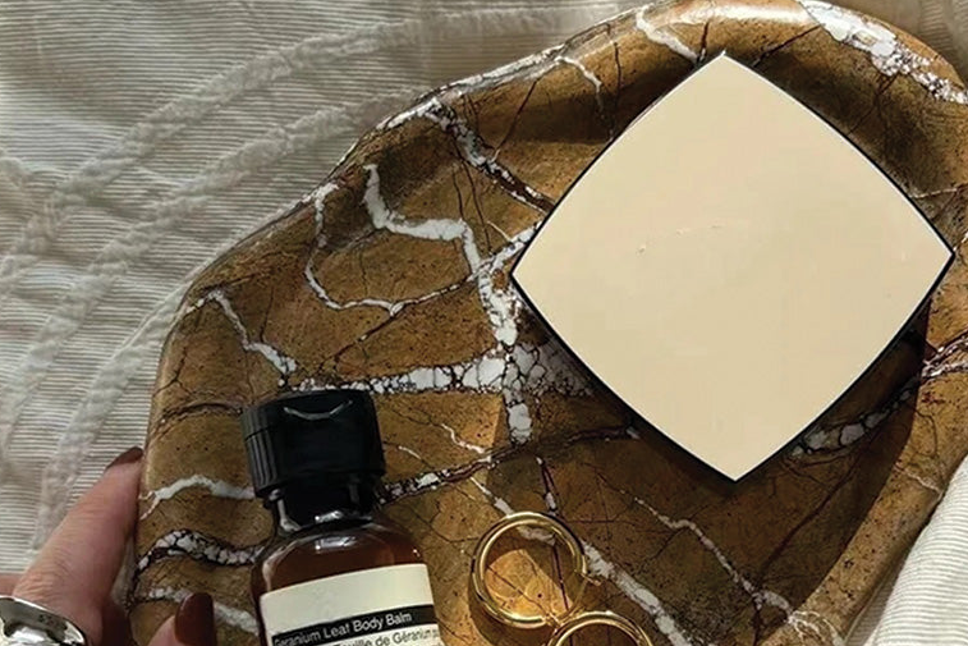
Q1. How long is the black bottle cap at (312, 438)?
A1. 2.6 cm

